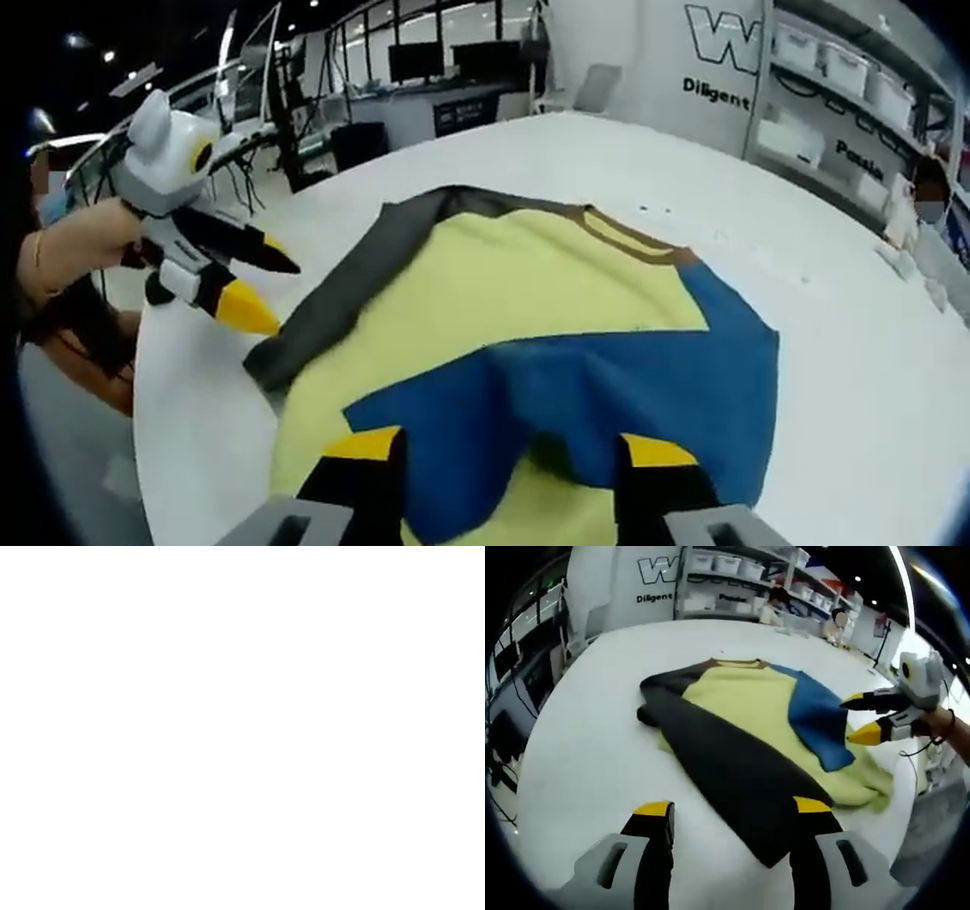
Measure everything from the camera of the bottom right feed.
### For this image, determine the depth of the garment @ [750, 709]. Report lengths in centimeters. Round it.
23 cm.

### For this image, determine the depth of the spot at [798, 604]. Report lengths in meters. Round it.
2.42 m.

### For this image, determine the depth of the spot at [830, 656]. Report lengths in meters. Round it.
0.70 m.

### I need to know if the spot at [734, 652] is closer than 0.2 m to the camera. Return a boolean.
False

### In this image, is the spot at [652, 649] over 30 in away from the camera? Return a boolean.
False

